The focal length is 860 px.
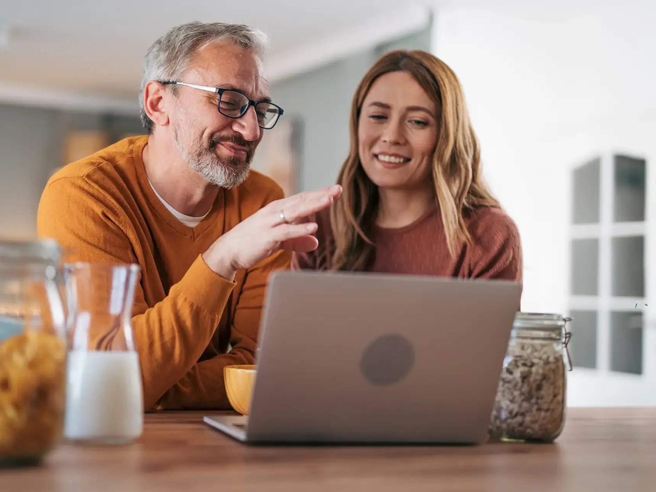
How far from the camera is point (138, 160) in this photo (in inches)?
71.9

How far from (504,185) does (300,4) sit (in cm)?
157

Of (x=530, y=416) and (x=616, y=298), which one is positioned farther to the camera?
(x=616, y=298)

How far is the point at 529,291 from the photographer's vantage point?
16.0 feet

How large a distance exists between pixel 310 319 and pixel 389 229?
4.31 feet

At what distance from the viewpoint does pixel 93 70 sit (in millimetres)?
6681

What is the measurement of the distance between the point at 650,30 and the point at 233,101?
3.13m

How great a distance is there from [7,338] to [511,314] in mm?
502

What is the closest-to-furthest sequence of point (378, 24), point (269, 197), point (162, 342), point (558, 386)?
1. point (558, 386)
2. point (162, 342)
3. point (269, 197)
4. point (378, 24)

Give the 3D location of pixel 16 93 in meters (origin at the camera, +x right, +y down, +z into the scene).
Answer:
(-2.62, -1.28, 7.27)

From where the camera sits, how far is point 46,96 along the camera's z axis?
7.38 metres

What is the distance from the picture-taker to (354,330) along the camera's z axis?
86cm

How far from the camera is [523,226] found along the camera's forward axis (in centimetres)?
490

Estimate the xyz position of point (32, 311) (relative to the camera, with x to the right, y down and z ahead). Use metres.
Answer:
(-0.25, 0.06, 0.75)

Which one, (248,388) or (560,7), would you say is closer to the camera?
(248,388)

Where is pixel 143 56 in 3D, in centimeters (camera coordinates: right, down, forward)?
(-133, -137, 622)

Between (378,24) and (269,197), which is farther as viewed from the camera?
(378,24)

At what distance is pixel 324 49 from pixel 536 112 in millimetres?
1588

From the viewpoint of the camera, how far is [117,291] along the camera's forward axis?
88cm

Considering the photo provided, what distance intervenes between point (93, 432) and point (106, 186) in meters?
0.85

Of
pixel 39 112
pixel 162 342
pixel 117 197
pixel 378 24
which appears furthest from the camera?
pixel 39 112

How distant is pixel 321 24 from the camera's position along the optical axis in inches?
210

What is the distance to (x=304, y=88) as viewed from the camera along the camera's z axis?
20.3ft
